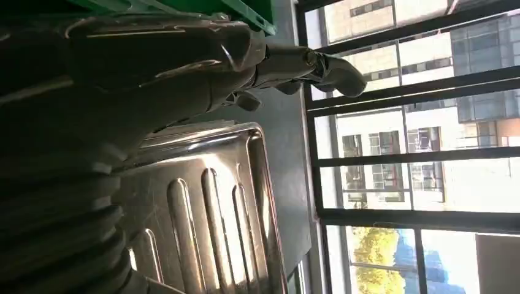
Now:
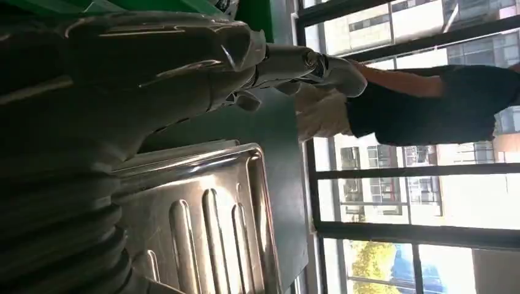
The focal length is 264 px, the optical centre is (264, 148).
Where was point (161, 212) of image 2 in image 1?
[159, 190]
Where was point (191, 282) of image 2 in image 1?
[192, 261]
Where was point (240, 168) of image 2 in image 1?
[240, 147]
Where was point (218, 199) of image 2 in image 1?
[218, 179]
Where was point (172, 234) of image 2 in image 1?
[171, 213]
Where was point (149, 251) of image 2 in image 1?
[147, 230]
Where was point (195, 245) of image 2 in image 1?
[195, 224]
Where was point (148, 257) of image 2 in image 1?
[146, 236]
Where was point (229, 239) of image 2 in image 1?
[229, 219]
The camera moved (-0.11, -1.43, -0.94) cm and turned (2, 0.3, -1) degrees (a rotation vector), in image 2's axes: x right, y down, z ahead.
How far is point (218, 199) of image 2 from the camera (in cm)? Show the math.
Same point in image 1: (218, 179)
Lens distortion: small
With the camera's turn undone = (218, 179) rotated by (-2, -0.3, 1) degrees = (216, 188)
Parallax in y = 188 - 199 = -11 px
Pixels from centre = 188 - 148 = 40 px
Depth = (focal length × move down - pixels from centre × move ahead) / parallax = (264 × (-1.43) - 40 × (-0.94)) / (-11) = (-377.52 - (-37.6)) / (-11) = -339.92 / (-11) = 30.9 cm
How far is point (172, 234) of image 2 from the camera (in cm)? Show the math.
Same point in image 1: (171, 213)
Lens distortion: small
With the camera's turn undone = (171, 213) rotated by (-2, -0.3, 1) degrees = (167, 221)
Parallax in y = 221 - 234 = -13 px
Pixels from centre = 221 - 148 = 73 px
Depth = (focal length × move down - pixels from centre × move ahead) / parallax = (264 × (-1.43) - 73 × (-0.94)) / (-13) = (-377.52 - (-68.62)) / (-13) = -308.9 / (-13) = 23.8 cm
